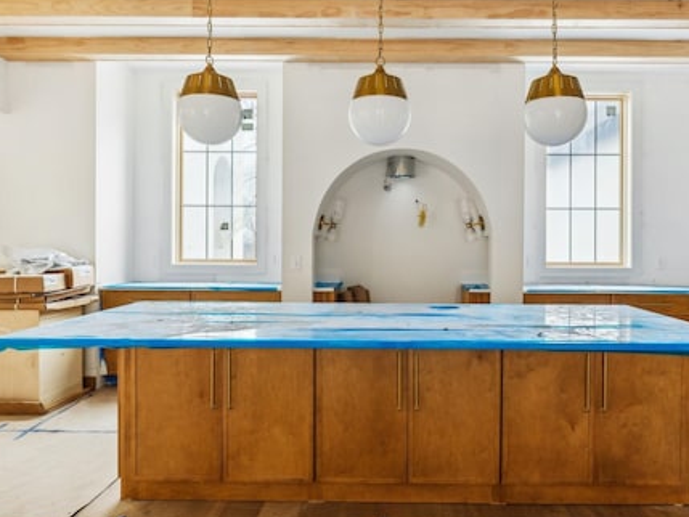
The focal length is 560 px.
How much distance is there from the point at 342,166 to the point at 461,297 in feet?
5.87

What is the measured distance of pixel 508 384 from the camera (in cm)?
282

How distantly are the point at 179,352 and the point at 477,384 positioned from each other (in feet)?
5.07

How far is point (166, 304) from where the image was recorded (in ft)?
11.8

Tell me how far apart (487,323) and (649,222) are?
3758 millimetres

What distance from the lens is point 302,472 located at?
2.92 m

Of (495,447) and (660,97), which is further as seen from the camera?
(660,97)

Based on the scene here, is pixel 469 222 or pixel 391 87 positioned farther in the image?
pixel 469 222

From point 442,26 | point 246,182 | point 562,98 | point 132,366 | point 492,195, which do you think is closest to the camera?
point 562,98

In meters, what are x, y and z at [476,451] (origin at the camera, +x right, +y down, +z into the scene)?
(0.68, 0.99, 2.85)

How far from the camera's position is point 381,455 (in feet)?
9.48

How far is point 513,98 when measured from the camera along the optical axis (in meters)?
5.08

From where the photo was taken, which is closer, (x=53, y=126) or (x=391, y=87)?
(x=391, y=87)

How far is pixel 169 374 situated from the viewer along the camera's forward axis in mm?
3011

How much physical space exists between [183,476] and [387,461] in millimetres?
1061

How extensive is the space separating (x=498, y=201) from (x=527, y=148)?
3.03 feet

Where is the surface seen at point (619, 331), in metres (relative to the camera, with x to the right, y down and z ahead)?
(1.29, 0.34, 2.56)

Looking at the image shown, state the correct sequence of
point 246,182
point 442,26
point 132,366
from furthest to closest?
point 246,182 → point 442,26 → point 132,366

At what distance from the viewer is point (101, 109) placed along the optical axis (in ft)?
17.8

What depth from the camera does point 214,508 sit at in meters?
2.94

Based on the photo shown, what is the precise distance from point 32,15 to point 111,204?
1.83 meters

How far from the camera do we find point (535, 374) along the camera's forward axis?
2.81 meters

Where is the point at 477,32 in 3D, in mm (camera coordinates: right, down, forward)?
(1114, -1879, 4593)
